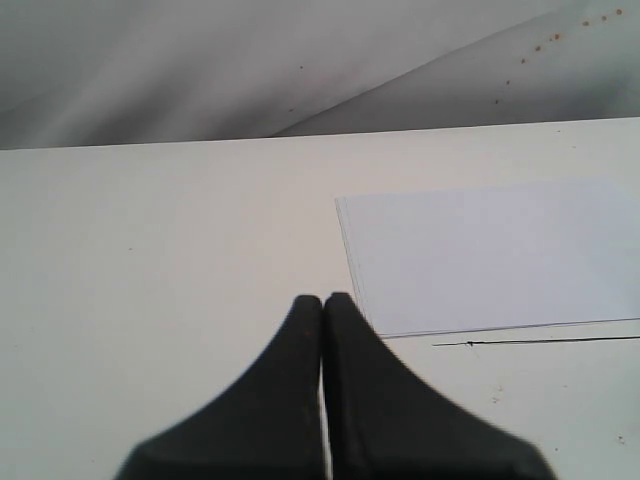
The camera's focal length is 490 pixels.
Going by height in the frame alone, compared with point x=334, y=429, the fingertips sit higher.
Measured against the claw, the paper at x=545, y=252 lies right.
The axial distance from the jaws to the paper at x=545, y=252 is 308mm.
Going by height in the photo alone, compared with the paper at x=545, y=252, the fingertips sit lower.
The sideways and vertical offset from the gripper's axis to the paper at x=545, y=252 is 204mm right and 115mm down.
